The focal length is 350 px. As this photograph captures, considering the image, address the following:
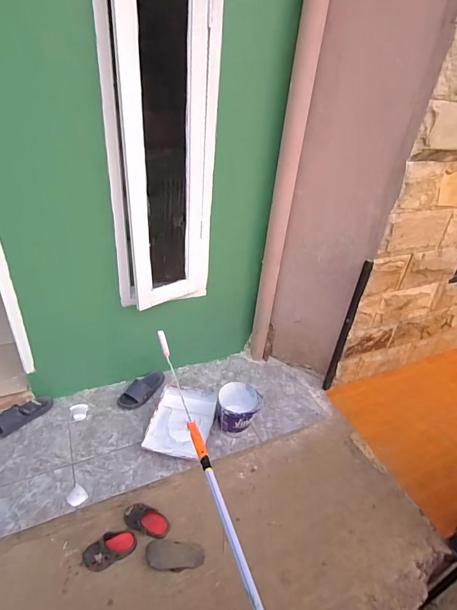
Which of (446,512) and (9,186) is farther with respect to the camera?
(446,512)

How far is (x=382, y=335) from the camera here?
1.81 meters

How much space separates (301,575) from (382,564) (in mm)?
302

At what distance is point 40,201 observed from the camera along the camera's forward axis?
1319 mm

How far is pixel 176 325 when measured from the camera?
5.954 ft

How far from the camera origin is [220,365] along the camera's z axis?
196.2 cm

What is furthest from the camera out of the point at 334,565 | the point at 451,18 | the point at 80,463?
the point at 80,463

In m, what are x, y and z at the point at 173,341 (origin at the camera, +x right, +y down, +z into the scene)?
(-0.288, 0.194, 1.865)

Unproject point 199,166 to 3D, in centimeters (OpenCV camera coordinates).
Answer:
(-11.3, -55.0, 139.6)

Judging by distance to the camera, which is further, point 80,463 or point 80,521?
point 80,463

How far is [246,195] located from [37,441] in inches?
54.16

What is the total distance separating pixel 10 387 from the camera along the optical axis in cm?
160.5

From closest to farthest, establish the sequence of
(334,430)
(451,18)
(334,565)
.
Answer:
(451,18) → (334,565) → (334,430)

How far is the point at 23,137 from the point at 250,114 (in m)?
0.85

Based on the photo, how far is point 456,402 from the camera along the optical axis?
6.170 feet

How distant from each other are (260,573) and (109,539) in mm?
536

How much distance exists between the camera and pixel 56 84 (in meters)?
1.22

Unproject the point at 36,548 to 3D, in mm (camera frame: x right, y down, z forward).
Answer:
(-661, 835, 1211)

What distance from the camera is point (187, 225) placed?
59.36 inches

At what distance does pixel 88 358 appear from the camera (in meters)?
1.68

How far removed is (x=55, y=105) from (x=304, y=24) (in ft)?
3.06

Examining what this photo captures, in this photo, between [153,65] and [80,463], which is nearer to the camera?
[153,65]

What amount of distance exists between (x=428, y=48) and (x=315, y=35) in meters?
0.39
